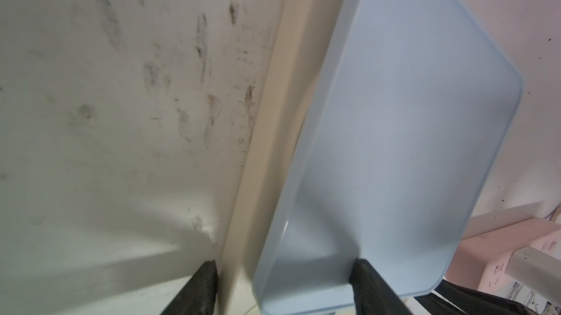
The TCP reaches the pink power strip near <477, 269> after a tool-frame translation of 7 inches to the right, 3 inches down and 3 inches forward.
